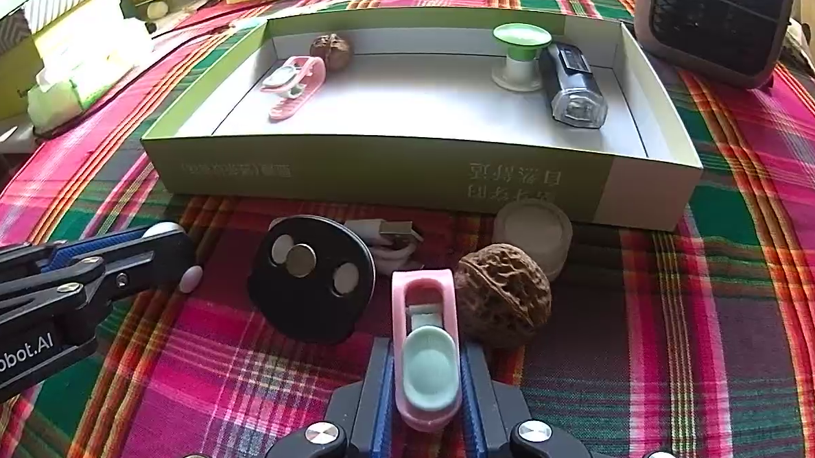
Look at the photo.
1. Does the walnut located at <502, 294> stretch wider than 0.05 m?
no
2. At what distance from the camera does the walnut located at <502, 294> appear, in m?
0.116 m
